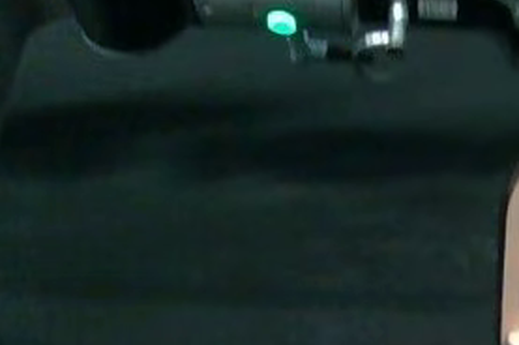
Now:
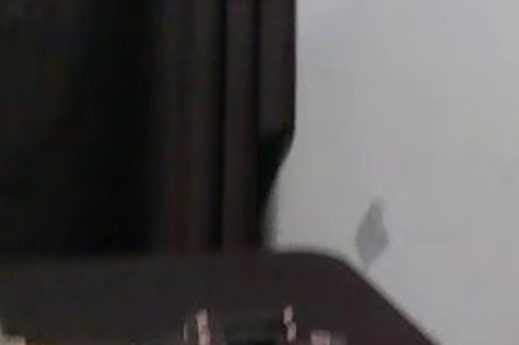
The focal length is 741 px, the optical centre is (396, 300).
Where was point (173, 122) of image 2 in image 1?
out of view
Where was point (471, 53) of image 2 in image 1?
out of view
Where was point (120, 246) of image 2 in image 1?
out of view
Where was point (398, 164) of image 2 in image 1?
out of view
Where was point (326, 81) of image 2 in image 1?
out of view
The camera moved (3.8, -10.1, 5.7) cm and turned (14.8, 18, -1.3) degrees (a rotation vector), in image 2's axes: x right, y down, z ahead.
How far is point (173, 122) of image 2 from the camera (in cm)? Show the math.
In image 1: out of view, so can't triangulate
Estimated depth ≈ 88.7 cm
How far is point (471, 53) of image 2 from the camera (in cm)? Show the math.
In image 1: out of view, so can't triangulate
Estimated depth ≈ 60.1 cm
